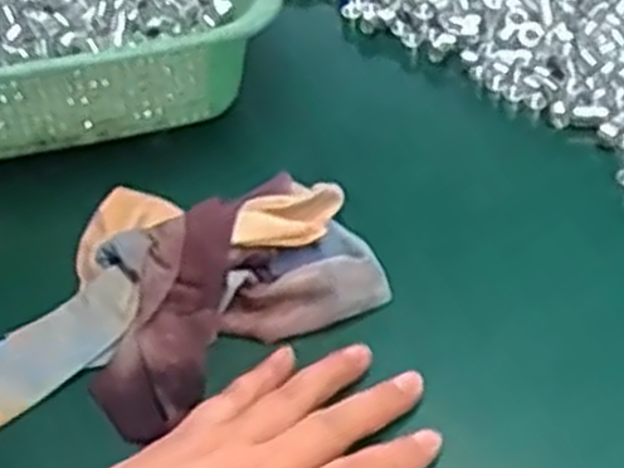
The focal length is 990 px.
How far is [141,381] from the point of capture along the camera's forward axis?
0.44m

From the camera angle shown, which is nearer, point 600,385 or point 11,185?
point 600,385

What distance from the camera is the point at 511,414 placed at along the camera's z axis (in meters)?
0.42

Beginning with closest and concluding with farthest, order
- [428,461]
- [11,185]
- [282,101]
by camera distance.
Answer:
[428,461] → [11,185] → [282,101]

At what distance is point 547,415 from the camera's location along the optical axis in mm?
418

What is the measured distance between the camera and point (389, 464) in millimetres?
394

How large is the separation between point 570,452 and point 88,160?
11.42 inches

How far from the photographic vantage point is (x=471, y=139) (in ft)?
1.78

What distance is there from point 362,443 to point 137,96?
8.37 inches

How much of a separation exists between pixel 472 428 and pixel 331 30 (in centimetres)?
29.0

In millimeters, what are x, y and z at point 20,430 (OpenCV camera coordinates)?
(-128, 87, 429)

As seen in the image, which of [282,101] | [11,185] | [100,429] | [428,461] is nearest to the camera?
[428,461]

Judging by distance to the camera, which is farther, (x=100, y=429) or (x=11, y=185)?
(x=11, y=185)

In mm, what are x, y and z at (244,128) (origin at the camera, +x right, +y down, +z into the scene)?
(-39, -60, 569)

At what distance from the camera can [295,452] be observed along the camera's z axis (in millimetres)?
389

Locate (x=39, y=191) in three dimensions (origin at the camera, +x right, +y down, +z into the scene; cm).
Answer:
(-15.1, -2.3, 54.3)

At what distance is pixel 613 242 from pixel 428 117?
0.13 metres

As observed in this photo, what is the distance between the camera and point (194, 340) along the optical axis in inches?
17.79

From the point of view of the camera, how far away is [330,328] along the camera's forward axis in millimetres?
454

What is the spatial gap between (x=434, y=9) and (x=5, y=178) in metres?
0.27

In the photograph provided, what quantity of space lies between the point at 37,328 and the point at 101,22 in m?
0.19

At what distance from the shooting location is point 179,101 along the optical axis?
51.6cm
